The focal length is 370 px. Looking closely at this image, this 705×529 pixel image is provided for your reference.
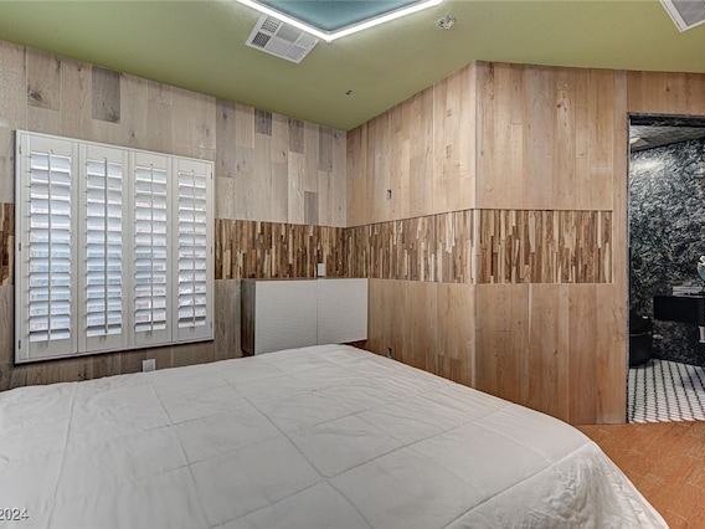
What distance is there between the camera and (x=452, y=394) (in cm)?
160

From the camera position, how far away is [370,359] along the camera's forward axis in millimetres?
2195

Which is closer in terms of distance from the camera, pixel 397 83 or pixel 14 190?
pixel 14 190

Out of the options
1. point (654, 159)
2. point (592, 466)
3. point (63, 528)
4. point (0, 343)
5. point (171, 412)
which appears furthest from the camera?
point (654, 159)

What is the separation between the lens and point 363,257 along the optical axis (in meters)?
3.89

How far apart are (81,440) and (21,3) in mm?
2373

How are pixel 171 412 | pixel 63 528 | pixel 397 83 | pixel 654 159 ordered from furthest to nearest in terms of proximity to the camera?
pixel 654 159 → pixel 397 83 → pixel 171 412 → pixel 63 528

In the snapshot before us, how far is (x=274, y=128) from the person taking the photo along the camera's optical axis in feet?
11.7

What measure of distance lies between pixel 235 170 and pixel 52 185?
1.32 m

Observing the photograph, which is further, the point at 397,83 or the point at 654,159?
the point at 654,159

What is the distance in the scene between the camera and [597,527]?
3.61 feet

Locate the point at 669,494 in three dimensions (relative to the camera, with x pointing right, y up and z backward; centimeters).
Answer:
(170, -124, -196)

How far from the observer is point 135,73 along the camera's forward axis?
2.79 metres

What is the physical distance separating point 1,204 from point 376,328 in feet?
9.77

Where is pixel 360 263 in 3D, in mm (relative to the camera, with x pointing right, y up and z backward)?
(88, 7, -3935)

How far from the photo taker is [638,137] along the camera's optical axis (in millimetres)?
4355

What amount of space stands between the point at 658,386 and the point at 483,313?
2.49m

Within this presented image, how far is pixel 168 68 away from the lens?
2707 mm

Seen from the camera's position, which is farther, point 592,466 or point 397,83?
point 397,83

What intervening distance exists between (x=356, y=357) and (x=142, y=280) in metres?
1.76

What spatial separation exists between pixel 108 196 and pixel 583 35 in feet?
11.1

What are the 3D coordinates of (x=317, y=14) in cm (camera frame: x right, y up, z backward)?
(-20, 145, -212)

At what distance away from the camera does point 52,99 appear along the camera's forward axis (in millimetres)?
2546
